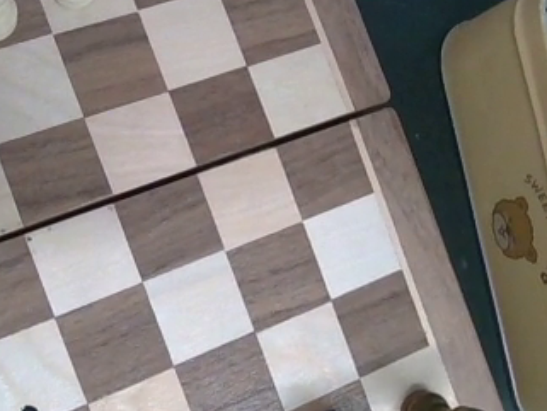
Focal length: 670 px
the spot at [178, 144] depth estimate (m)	0.227
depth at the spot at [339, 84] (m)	0.252
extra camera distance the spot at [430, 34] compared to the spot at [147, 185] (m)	0.079
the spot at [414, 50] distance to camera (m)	0.296
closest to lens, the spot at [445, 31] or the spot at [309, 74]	spot at [309, 74]
